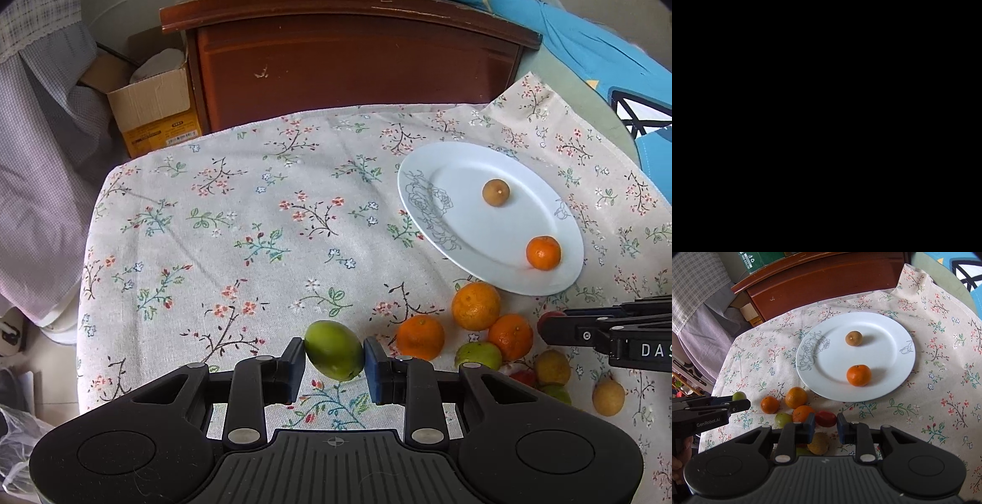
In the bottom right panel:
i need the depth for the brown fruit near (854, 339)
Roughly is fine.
From the lens, the brown fruit near (854, 339) is about 9 inches away.
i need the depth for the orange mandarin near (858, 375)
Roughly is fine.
From the lens, the orange mandarin near (858, 375) is about 7 inches away.
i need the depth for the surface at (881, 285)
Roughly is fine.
From the lens, the surface at (881, 285) is about 12 inches away.
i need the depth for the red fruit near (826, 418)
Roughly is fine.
From the lens, the red fruit near (826, 418) is about 5 inches away.
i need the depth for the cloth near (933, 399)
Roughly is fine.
From the lens, the cloth near (933, 399) is about 6 inches away.
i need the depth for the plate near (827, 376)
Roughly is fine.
From the lens, the plate near (827, 376) is about 9 inches away.
